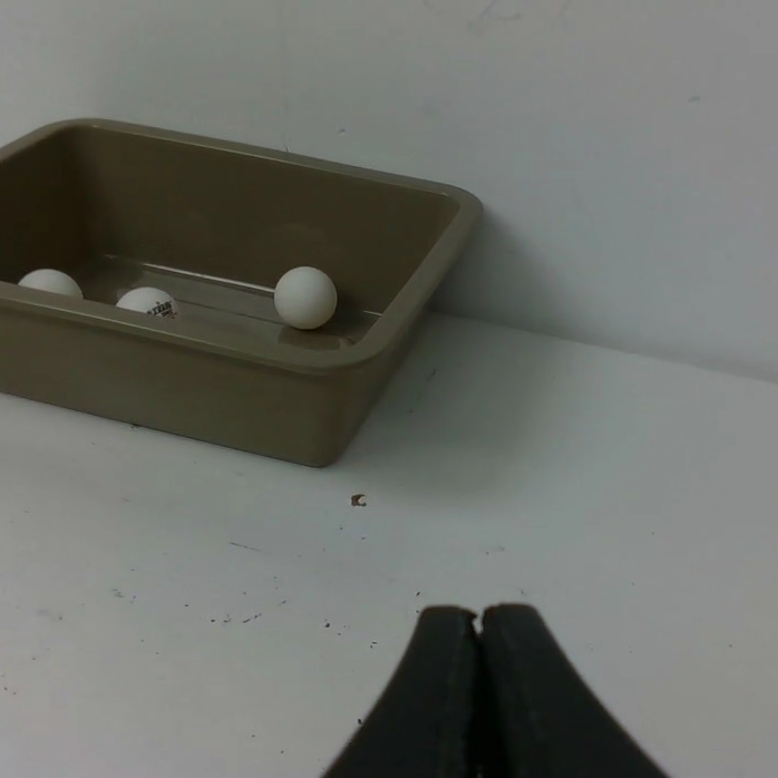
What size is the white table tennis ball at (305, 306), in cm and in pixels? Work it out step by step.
Real size ≈ 4.0 cm
Opposite edges: (305, 266), (305, 329)
Size in pixels = 329 - 266 = 63 px
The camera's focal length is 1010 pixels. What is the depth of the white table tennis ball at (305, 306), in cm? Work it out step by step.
Depth = focal length × real size / size in pixels = 1010 × 4.0 / 63 = 64.1 cm
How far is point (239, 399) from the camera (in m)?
0.52
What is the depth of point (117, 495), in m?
0.52
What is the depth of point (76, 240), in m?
0.70
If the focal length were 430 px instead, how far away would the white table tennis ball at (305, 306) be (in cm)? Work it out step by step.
Depth = focal length × real size / size in pixels = 430 × 4.0 / 63 = 27.3 cm
